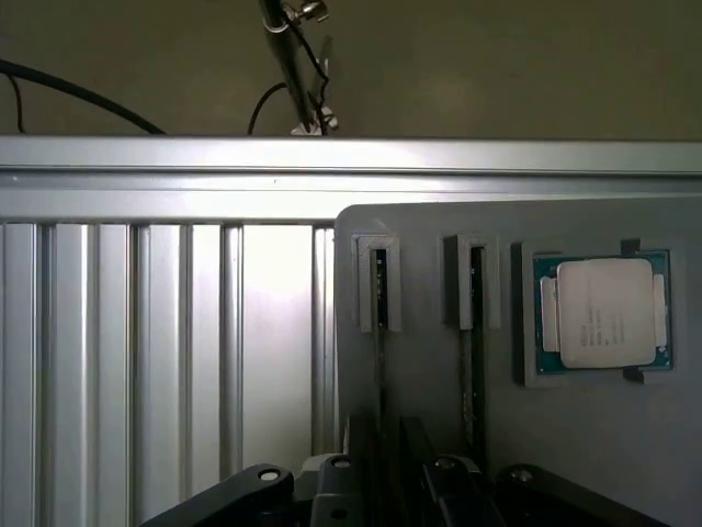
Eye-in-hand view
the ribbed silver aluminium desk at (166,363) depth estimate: 18.6 centimetres
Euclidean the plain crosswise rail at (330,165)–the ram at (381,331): 7.4 centimetres
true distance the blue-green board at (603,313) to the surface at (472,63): 105.2 centimetres
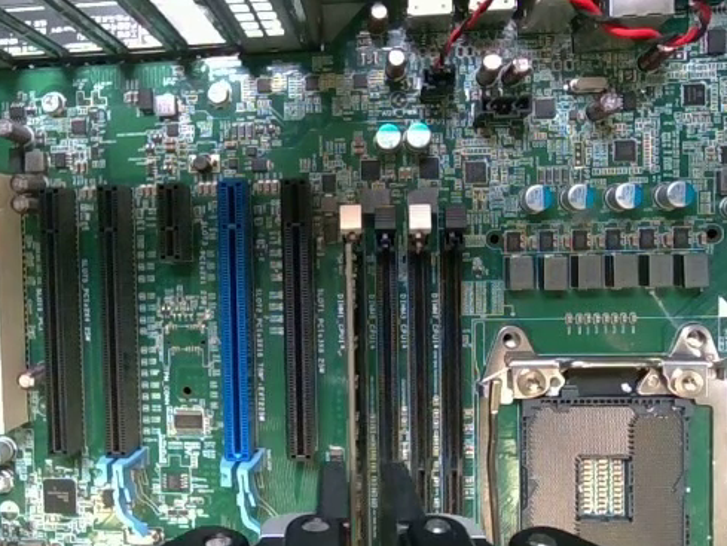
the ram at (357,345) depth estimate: 19.2 centimetres
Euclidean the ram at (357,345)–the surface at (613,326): 8.1 centimetres
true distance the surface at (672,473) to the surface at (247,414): 13.6 centimetres
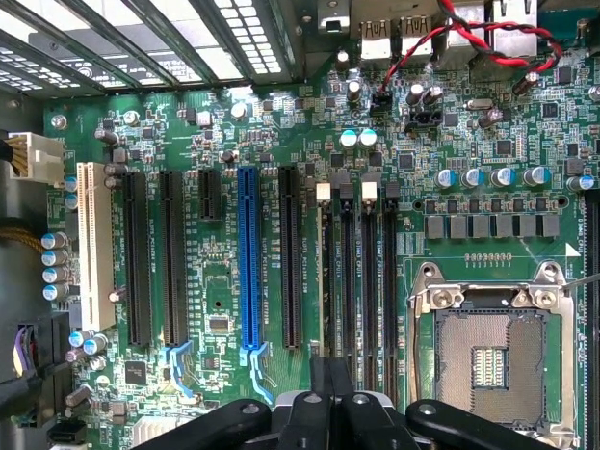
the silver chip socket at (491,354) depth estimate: 18.2 centimetres
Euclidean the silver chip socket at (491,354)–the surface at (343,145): 12.5 centimetres
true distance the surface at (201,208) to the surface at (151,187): 3.3 centimetres
